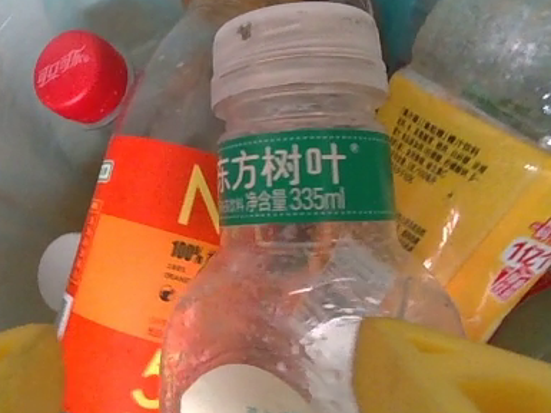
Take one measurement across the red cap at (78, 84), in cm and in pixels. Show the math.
Physical span ≈ 2.9 cm
Edge pixels: (63, 116), (102, 38)
Span in the image = √((102 - 63)² + (116 - 38)²) = 87 px
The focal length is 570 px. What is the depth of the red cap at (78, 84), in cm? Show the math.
Distance from the camera = focal length × physical span / span in the image = 570 × 2.9 / 87 = 19.0 cm
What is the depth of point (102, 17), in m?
0.22
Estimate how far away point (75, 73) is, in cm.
18.5
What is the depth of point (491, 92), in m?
0.14
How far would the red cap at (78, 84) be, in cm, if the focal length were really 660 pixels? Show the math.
Distance from the camera = focal length × physical span / span in the image = 660 × 2.9 / 87 = 22.0 cm
